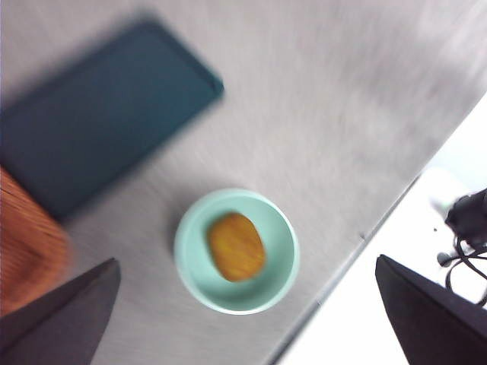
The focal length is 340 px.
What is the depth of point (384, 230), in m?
0.437
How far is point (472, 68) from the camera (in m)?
0.562
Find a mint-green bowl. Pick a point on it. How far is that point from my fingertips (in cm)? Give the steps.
Where the fingertips would meet: pixel (251, 265), depth ≈ 12.3 cm
Mint-green bowl: pixel (253, 296), depth ≈ 35.4 cm
Forward = object depth - fingertip depth = 35.4 - 12.3 = 23.1 cm
Right of the fingertips ≈ 0.3 cm
Down from the fingertips ≈ 8.7 cm
Total distance = √(forward² + right² + down²) = √(23.1² + 0.3² + 8.7²) = 24.7 cm
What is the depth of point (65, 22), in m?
0.473
